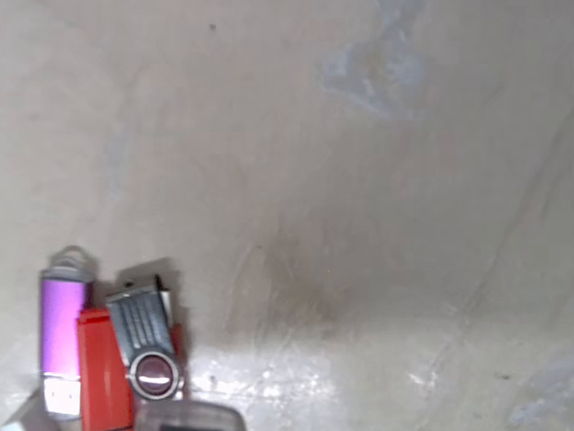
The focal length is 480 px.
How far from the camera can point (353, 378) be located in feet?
0.53

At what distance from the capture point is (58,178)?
5.80 inches

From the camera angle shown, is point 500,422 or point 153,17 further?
point 500,422

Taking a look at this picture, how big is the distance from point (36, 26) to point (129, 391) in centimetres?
11.4

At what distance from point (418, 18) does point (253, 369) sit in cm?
11.0

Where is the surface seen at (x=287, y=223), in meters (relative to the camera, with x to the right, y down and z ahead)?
(-0.001, 0.003, 0.154)

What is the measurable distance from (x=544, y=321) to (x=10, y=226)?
172mm

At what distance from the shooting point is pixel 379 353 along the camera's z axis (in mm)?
161

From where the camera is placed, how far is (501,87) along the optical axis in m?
0.15

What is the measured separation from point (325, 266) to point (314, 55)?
0.06 m

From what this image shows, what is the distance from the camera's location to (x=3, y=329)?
151 mm

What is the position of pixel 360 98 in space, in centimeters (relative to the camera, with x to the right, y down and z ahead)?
(1.9, -3.1, 15.1)

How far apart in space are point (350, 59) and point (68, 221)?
100 millimetres

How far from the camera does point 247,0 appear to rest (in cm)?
14.6

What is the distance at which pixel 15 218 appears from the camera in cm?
14.8

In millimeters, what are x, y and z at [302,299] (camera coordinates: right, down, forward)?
(4, 25, 157)

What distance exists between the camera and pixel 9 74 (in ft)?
0.47

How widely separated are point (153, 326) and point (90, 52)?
0.08m

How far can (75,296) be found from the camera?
0.14 metres
